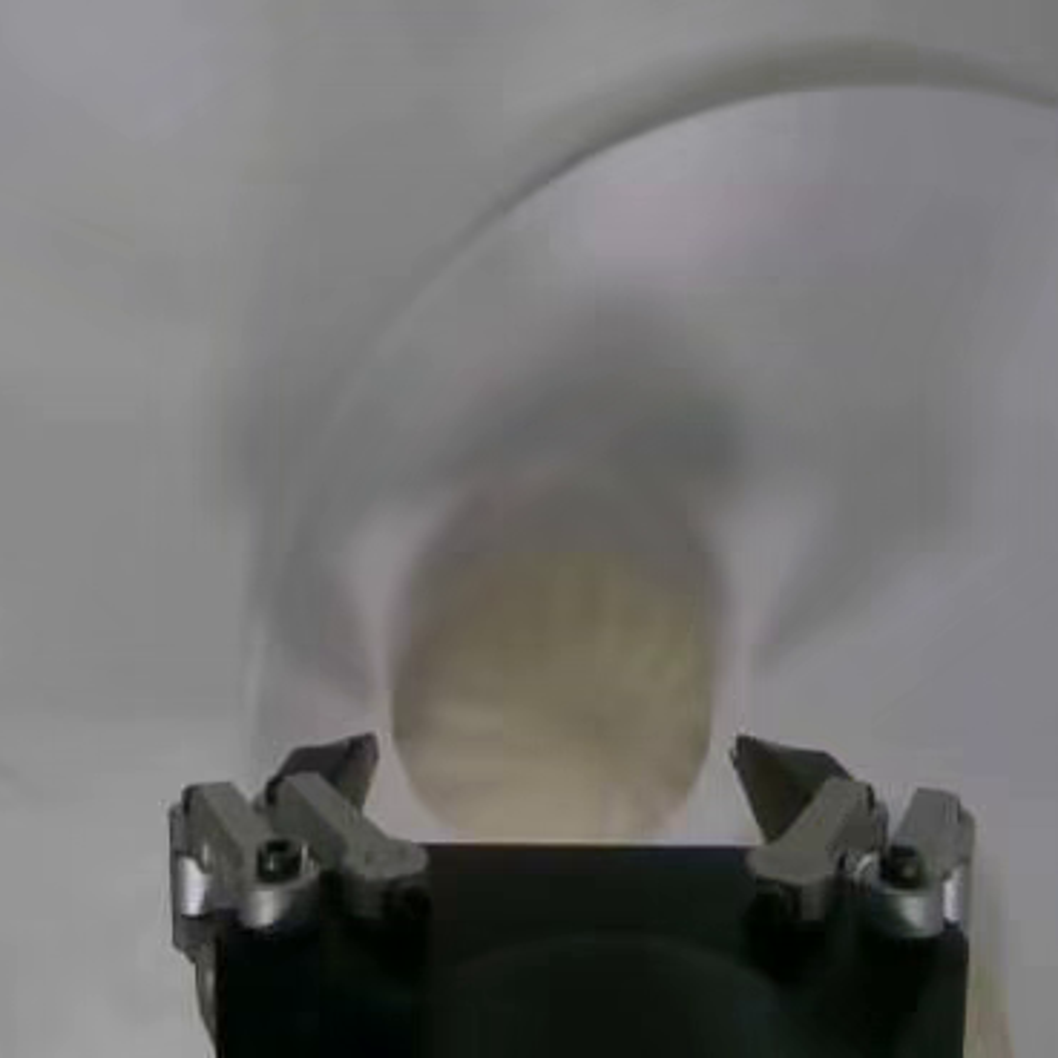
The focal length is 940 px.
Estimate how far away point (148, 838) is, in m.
0.26
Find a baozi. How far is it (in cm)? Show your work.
Position in the image: (553, 677)
Edge pixels: (399, 649), (721, 663)
Span in the image = sqrt((721 - 399)**2 + (663 - 649)**2) = 322 px
Actual span ~ 8.6 cm
Distance = focal length * actual span / span in the image = 940 * 8.6 / 322 = 25.1 cm
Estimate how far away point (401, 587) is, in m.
0.24
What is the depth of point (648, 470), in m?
0.25
